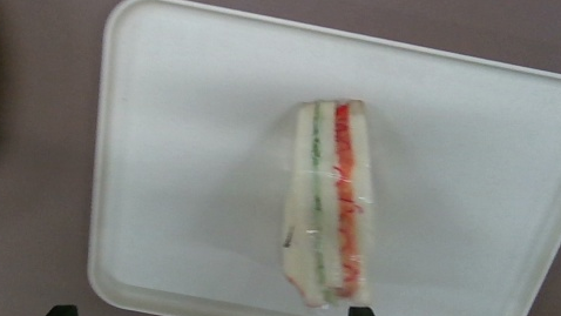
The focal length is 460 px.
Question: What's the minimum gripper opening that fits around the sandwich?
Answer: 5.7 centimeters

Question: What's farther from the viewpoint: the tray or the sandwich?
Answer: the tray

Question: Figure out the length of the sandwich.
Answer: 14.3 centimeters

Question: The sandwich located at (328, 203) to the tray located at (167, 113), how far?
Answer: 14.2 centimeters

